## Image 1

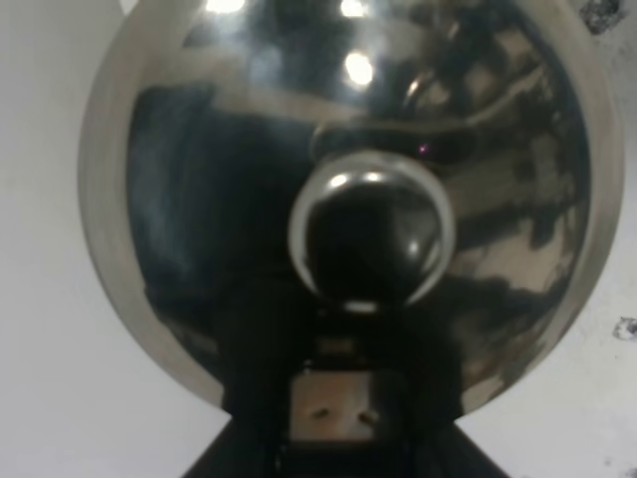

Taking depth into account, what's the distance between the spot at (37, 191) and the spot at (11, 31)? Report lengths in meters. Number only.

0.070

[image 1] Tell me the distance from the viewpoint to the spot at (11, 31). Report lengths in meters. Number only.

0.268

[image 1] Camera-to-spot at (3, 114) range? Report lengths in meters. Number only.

0.269

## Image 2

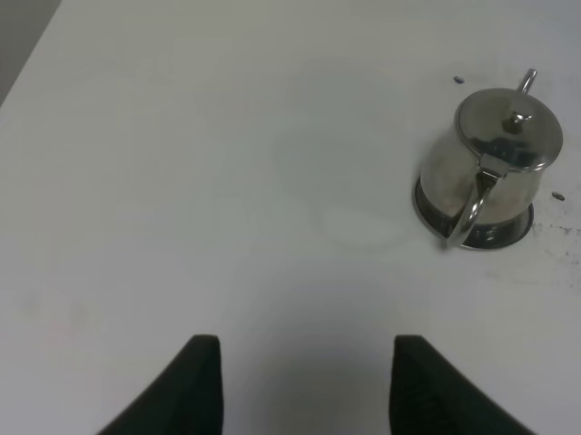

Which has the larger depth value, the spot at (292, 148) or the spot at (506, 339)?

spot at (292, 148)

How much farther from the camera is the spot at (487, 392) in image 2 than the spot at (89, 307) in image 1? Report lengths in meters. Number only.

0.073

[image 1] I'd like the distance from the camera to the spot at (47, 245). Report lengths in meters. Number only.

0.281

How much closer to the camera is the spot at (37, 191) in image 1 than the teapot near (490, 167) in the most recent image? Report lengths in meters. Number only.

0.079

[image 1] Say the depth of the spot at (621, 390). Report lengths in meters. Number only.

0.205

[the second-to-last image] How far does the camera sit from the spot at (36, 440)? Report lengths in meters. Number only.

0.303

